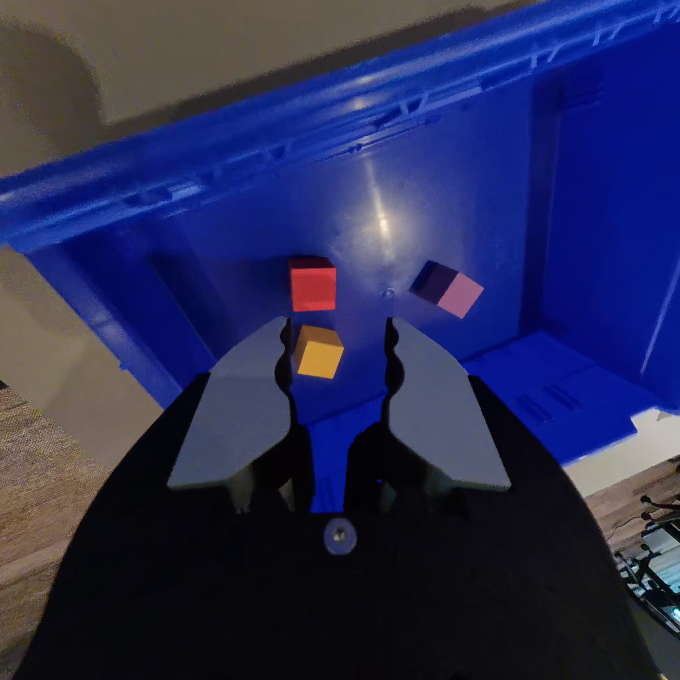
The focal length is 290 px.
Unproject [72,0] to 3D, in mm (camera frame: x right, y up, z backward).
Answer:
(-107, 135, -114)

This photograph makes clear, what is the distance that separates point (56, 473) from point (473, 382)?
151.9 centimetres

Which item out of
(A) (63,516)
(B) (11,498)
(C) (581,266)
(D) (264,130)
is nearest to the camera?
(D) (264,130)

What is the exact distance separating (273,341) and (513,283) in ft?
0.681

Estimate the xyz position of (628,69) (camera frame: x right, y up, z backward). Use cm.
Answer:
(14.2, 13.2, -14.0)

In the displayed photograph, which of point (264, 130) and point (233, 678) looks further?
point (264, 130)

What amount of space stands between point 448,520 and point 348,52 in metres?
0.196

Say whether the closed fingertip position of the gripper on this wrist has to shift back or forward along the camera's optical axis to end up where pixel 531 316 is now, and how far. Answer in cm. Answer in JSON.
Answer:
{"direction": "forward", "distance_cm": 10.4}

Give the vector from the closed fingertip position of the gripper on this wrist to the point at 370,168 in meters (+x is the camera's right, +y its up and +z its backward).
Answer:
(0.018, 0.091, -0.021)

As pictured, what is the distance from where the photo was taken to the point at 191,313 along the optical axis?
180mm

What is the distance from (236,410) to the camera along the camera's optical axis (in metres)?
0.079

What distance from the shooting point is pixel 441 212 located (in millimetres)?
188

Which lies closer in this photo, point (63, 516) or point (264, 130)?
point (264, 130)

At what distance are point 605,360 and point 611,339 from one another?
0.019m

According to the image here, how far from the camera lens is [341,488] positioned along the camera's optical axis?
201 millimetres

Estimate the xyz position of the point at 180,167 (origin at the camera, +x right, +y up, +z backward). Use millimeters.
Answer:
(-43, 47, -77)

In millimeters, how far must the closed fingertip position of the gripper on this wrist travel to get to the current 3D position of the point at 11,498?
1620

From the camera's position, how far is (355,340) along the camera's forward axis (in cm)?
21.9

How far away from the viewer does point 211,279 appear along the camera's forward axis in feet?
0.569

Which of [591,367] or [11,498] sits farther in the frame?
[11,498]

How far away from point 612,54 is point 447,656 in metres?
0.245

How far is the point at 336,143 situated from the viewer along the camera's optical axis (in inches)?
4.52

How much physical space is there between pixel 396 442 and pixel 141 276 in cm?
15.5

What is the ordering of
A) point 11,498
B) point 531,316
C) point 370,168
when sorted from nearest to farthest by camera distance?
point 370,168, point 531,316, point 11,498

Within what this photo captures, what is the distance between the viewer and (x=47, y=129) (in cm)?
12.9

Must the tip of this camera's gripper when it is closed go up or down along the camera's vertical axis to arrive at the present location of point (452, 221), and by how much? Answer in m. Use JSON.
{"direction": "up", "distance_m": 0.072}

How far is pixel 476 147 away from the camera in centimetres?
17.4
